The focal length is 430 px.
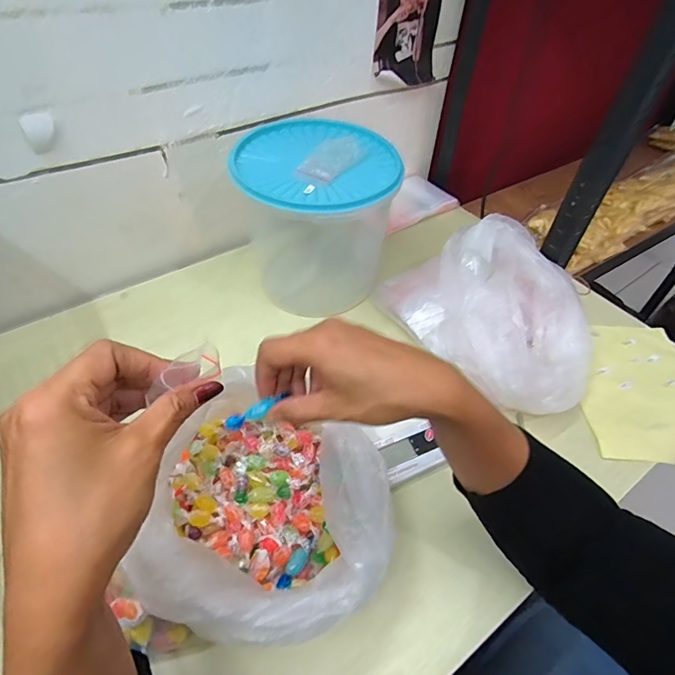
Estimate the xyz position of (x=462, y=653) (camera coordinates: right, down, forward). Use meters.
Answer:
(0.105, 0.266, 0.363)

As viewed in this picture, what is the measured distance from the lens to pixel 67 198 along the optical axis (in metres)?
0.531

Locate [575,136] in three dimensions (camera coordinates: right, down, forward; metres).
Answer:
(0.342, -0.288, 0.620)

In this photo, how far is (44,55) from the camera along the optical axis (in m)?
0.430

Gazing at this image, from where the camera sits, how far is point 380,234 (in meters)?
0.583

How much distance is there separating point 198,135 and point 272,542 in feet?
1.633

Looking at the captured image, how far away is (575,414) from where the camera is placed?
1.661 ft

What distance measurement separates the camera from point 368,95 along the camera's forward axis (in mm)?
656

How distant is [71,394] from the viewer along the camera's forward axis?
7.78 inches

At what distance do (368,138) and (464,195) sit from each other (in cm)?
33.1

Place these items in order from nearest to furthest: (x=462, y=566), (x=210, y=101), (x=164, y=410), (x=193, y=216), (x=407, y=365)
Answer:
(x=164, y=410), (x=407, y=365), (x=462, y=566), (x=210, y=101), (x=193, y=216)

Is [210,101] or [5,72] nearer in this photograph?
[5,72]

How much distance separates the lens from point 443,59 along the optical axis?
687mm

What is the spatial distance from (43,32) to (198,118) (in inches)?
6.77

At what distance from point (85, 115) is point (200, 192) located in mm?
163

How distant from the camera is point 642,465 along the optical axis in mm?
474

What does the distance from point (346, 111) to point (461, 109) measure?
0.671 feet

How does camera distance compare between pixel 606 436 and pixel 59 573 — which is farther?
pixel 606 436

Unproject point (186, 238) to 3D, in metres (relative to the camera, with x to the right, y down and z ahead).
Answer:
(-0.230, -0.150, 0.656)

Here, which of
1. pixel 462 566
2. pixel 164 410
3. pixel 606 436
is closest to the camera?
pixel 164 410

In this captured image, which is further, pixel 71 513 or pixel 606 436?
pixel 606 436

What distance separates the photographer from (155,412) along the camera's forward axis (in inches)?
8.89
